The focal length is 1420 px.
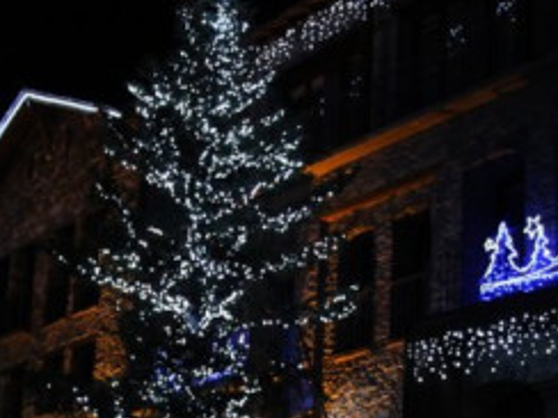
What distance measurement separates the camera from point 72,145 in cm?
3036

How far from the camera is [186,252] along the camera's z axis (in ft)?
67.6

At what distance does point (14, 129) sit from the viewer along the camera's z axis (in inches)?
1250

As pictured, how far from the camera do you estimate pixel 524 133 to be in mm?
20146

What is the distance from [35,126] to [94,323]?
5675 millimetres

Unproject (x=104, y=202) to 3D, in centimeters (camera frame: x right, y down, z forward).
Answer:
(-265, -10, 2156)

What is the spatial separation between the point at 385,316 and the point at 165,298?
3.40m

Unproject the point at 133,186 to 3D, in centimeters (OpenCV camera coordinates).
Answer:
(-284, -45, 2779)

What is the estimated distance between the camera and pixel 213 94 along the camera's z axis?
21.6m

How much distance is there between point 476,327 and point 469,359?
1.51 feet

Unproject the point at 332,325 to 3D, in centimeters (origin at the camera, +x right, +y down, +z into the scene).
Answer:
(84, 183, 2228)

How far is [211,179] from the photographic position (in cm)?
2105

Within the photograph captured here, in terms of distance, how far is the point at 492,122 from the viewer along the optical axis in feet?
67.9

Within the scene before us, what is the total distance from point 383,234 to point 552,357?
4525 millimetres

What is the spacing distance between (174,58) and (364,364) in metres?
5.46

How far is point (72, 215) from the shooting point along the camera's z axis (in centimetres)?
2971

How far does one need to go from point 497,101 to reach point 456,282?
2.68 metres

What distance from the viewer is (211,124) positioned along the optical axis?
21.4 metres
